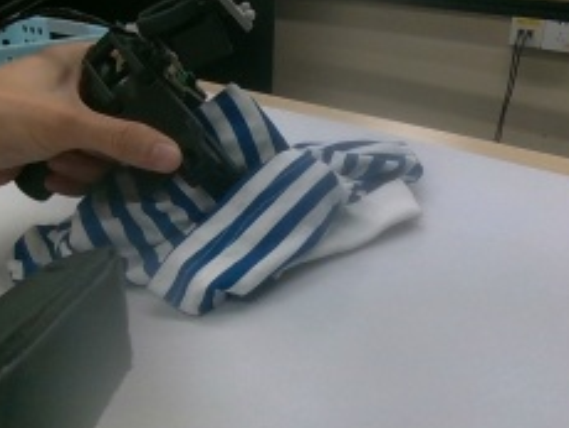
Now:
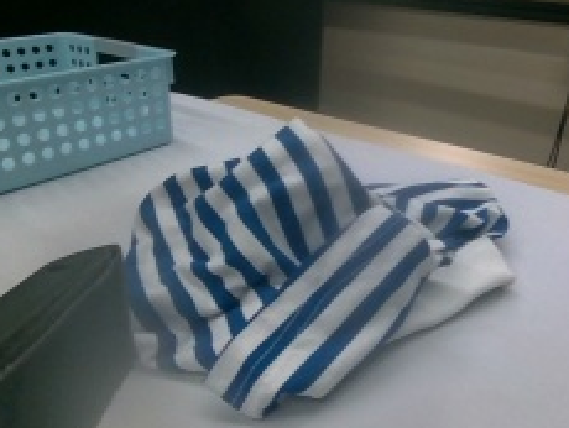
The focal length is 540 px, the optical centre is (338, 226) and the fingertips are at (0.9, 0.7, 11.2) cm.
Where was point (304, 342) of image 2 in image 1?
[231, 252]
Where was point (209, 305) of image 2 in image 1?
[155, 234]
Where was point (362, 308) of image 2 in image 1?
[280, 225]
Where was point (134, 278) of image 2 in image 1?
[92, 215]
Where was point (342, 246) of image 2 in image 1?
[261, 177]
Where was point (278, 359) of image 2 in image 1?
[208, 265]
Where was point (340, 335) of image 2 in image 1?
[262, 246]
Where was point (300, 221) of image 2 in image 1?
[232, 164]
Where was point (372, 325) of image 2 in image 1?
[290, 239]
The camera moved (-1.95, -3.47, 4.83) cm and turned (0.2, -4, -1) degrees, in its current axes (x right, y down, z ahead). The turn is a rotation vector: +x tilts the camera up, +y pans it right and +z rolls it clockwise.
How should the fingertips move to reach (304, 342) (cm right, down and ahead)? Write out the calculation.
Same point in image 1: (231, 252)
Lens distortion: small
With the camera's turn undone = (231, 252) rotated by (-0.2, 4, 1) degrees = (269, 252)
Disparity in y = 252 − 342 = -90 px
Pixels from centre = 252 − 226 = 26 px
Depth = (focal length × move down − pixels from centre × move ahead) ÷ disparity = (540 × (-3.47) − 26 × 4.83) ÷ (-90) = (-1873.8 − 125.58) ÷ (-90) = -1999.38 ÷ (-90) = 22.2 cm
Right of the camera = (x − centre x) × depth ÷ focal length = (304 − 338) × 22.2 ÷ 540 = -1.4 cm
Down from the camera = (y − centre y) × depth ÷ focal length = (342 − 226) × 22.2 ÷ 540 = 4.8 cm
Offset = (right, down, depth) − fingertips = (-1.4, 4.8, 22.2) − (0.9, 0.7, 11.2) = (-2.3, 4.1, 11.0) cm
Between the fingers? no
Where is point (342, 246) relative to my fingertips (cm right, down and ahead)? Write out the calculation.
Same point in image 1: (261, 177)
Lens distortion: small
With the camera's turn undone = (261, 177) rotated by (-0.2, 4, 1) degrees = (300, 178)
Disparity in y = 178 − 246 = -68 px
Pixels from centre = 178 − 226 = -48 px
Depth = (focal length × move down − pixels from centre × move ahead) ÷ disparity = (540 × (-3.47) − (-48) × 4.83) ÷ (-68) = (-1873.8 − (-231.84)) ÷ (-68) = -1641.96 ÷ (-68) = 24.1 cm
Right of the camera = (x − centre x) × depth ÷ focal length = (342 − 338) × 24.1 ÷ 540 = 0.2 cm
Down from the camera = (y − centre y) × depth ÷ focal length = (246 − 226) × 24.1 ÷ 540 = 0.9 cm
Offset = (right, down, depth) − fingertips = (0.2, 0.9, 24.1) − (0.9, 0.7, 11.2) = (-0.7, 0.2, 12.9) cm
Between the fingers? no
